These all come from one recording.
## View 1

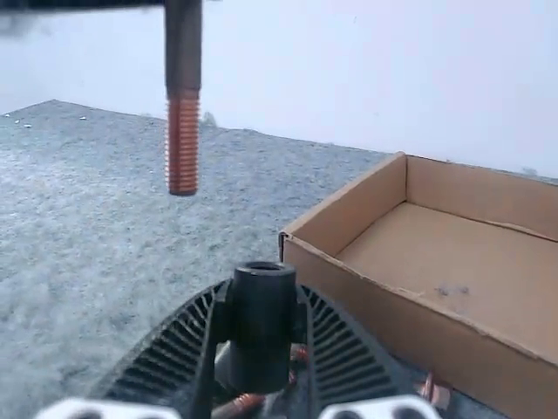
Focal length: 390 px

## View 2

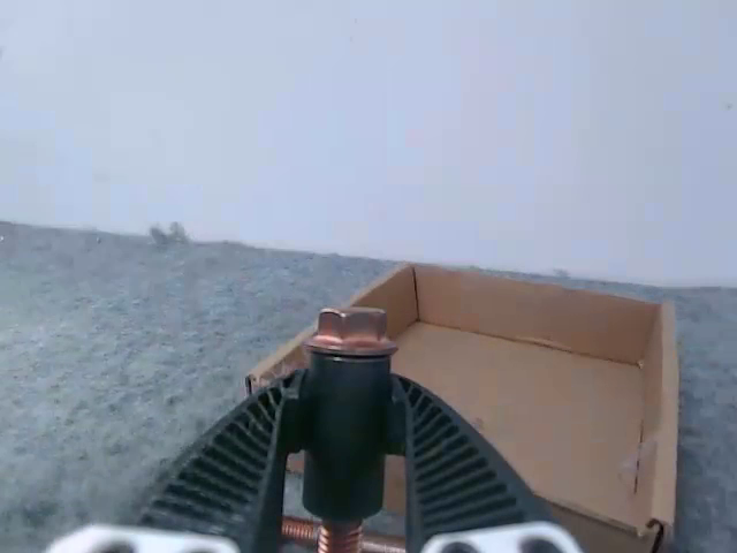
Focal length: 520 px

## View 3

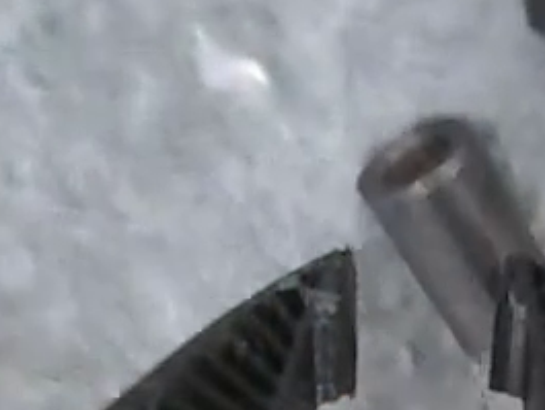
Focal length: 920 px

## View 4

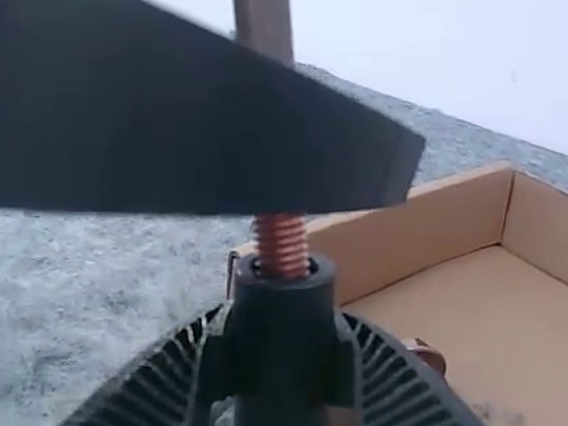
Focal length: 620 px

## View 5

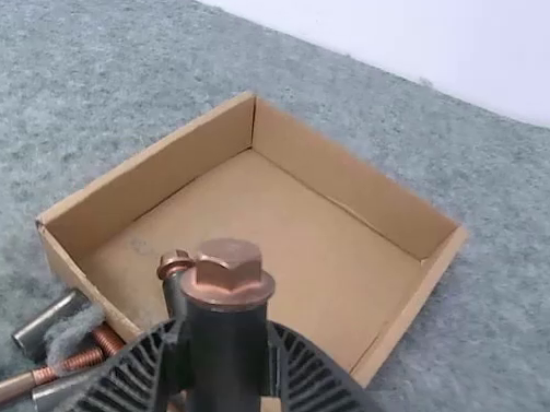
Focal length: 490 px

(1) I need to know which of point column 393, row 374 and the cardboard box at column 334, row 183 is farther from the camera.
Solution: The cardboard box at column 334, row 183.
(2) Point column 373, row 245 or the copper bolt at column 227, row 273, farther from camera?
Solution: Point column 373, row 245.
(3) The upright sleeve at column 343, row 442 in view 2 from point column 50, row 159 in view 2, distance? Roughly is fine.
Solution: 0.61 m.
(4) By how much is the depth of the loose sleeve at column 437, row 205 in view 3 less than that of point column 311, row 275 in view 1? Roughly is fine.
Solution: 0.07 m.
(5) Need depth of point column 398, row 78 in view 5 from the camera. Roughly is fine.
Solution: 0.46 m.
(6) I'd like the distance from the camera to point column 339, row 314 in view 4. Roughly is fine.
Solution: 0.12 m.
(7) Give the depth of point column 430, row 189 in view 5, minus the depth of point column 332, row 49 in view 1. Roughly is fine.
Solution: -0.08 m.
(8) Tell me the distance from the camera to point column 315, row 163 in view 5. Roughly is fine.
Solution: 0.32 m.
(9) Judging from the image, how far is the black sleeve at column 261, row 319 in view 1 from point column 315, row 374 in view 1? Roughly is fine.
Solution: 0.03 m.
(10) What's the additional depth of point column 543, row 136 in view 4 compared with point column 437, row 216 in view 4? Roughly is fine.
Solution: 0.18 m.
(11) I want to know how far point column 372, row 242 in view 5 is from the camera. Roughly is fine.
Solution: 0.31 m.
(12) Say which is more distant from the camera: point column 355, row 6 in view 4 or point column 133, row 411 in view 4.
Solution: Point column 355, row 6 in view 4.
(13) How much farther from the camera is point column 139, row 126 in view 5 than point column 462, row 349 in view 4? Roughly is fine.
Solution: 0.10 m.
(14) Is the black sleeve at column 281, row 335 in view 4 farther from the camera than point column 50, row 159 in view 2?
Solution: No.
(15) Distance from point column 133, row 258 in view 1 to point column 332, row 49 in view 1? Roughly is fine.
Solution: 0.31 m.
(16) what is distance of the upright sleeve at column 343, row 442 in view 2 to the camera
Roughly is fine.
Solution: 0.11 m.
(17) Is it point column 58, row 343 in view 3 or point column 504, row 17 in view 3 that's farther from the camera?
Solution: Point column 58, row 343 in view 3.
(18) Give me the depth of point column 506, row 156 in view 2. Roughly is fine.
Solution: 0.44 m.
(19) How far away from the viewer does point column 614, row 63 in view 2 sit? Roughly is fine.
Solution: 0.39 m.
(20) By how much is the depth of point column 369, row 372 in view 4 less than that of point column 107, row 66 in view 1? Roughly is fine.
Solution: 0.49 m.
